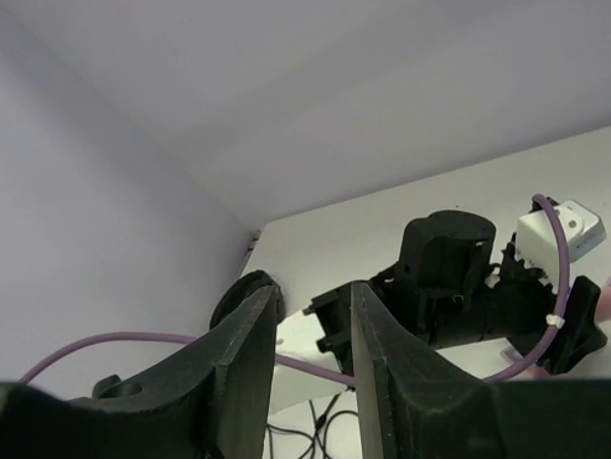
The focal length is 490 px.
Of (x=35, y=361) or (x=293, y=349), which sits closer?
(x=293, y=349)

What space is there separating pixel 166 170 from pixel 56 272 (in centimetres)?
31.0

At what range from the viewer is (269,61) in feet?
2.600

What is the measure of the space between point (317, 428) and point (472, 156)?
1.601 ft

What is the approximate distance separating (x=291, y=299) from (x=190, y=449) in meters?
0.820

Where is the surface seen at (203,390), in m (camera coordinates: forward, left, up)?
(0.074, 0.015, -0.024)

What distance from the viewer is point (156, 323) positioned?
0.986m

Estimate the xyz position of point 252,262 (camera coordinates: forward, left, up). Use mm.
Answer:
(1061, 113, -70)

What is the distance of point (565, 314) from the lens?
0.415 m

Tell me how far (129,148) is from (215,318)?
387 mm

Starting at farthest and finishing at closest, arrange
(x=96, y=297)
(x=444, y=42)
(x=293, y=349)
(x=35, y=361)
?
(x=96, y=297) > (x=35, y=361) > (x=444, y=42) > (x=293, y=349)

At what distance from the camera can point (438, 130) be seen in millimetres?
782

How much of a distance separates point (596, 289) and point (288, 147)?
0.638 m

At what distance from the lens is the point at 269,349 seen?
0.133 m

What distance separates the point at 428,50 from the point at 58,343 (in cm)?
76.4

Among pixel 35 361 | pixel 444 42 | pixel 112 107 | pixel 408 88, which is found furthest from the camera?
pixel 112 107

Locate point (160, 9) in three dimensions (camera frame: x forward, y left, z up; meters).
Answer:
(0.785, 0.229, 0.349)

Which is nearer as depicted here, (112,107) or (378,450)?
(378,450)

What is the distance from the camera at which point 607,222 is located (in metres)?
0.561

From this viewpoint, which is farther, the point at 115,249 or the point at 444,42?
the point at 115,249

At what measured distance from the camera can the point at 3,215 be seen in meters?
0.832

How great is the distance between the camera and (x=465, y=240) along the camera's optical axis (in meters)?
0.366

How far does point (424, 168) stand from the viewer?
85.5 centimetres
